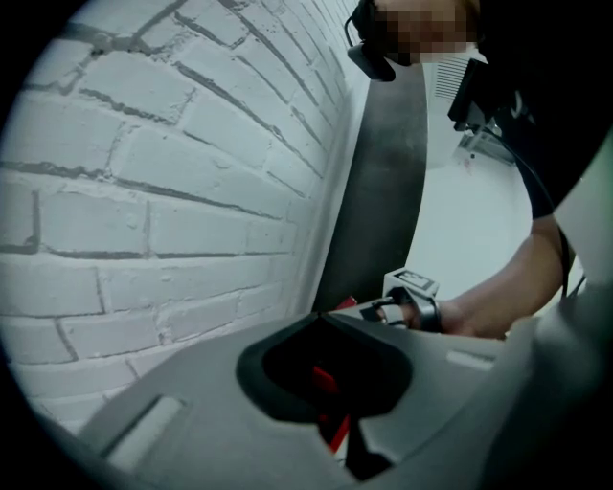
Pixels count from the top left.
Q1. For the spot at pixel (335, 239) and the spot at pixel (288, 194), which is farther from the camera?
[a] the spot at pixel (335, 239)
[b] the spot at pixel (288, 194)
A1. a

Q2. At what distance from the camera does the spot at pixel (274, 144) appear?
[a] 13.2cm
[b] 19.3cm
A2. b

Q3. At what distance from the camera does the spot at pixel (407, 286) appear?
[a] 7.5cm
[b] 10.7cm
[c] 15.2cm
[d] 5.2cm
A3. c

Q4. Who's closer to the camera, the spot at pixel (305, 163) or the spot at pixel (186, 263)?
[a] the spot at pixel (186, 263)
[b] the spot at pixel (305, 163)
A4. a

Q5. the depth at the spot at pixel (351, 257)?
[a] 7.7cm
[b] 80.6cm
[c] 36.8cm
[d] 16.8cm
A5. c

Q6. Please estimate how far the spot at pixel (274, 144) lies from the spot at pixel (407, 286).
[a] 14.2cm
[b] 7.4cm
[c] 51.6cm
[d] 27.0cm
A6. d

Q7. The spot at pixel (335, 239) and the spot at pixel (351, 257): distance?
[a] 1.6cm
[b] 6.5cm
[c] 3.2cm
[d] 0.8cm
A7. b

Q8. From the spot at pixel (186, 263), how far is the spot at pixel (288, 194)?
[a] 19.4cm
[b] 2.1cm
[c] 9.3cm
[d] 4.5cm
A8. a

